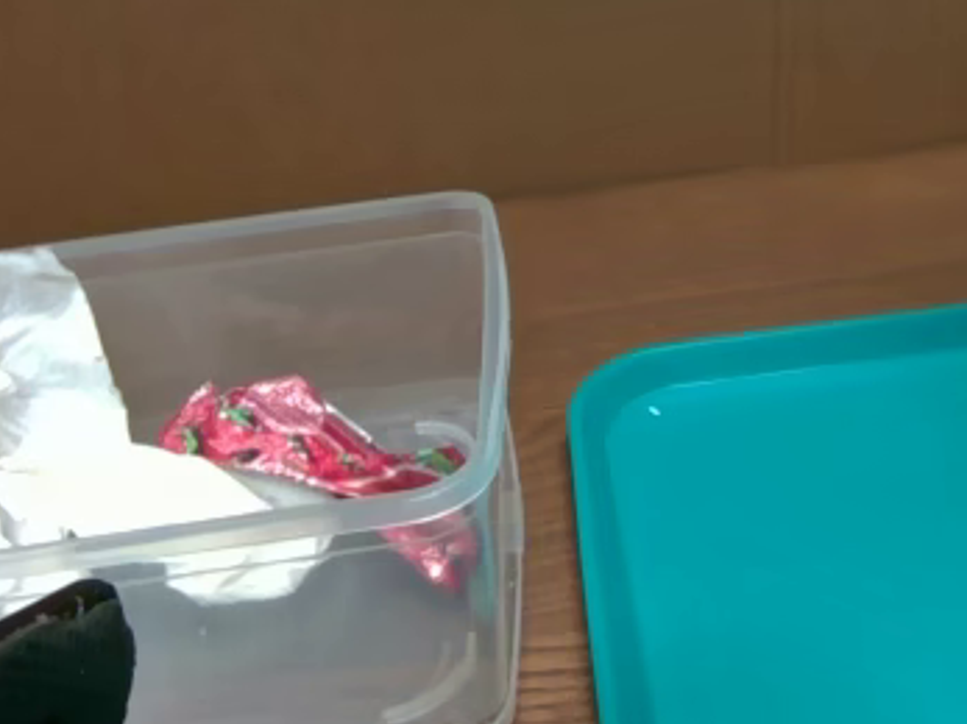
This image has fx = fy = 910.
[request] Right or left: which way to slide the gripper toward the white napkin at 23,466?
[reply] left
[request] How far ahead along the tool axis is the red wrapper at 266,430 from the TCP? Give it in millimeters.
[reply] 222 millimeters
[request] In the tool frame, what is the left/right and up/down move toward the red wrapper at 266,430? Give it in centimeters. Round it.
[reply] 12 centimeters to the left and 12 centimeters down
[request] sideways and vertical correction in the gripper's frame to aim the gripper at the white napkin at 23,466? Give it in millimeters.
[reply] 193 millimeters to the left and 117 millimeters down
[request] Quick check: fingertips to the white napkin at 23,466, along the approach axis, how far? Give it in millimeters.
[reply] 190 millimeters
